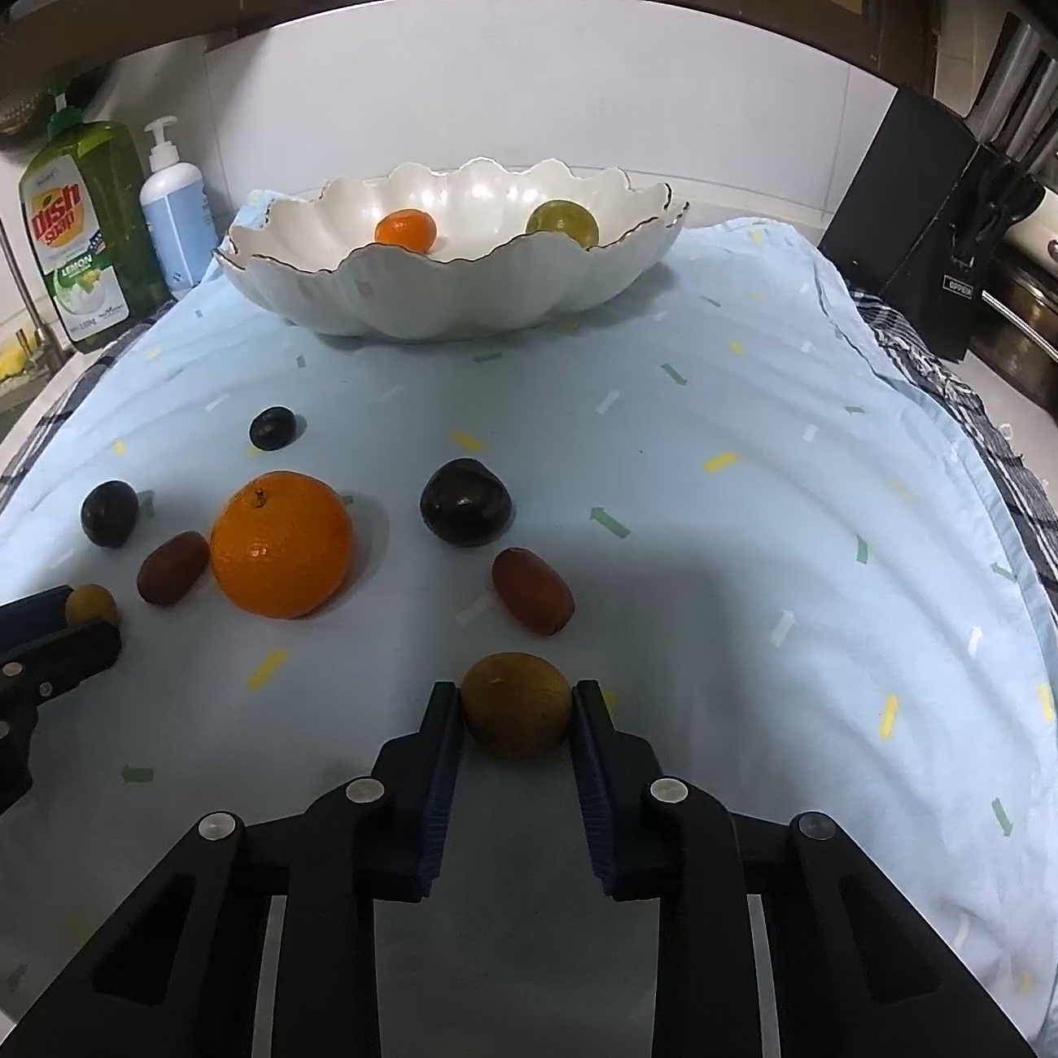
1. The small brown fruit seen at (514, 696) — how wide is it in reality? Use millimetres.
24 millimetres wide.
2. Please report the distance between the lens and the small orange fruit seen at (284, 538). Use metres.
Approximately 0.126 metres.
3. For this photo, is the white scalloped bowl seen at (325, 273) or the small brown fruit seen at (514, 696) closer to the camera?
the small brown fruit
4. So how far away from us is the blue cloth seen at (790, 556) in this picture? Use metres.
The depth is 0.153 metres.
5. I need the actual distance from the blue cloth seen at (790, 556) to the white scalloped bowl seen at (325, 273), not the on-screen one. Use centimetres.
Approximately 20.9 centimetres.
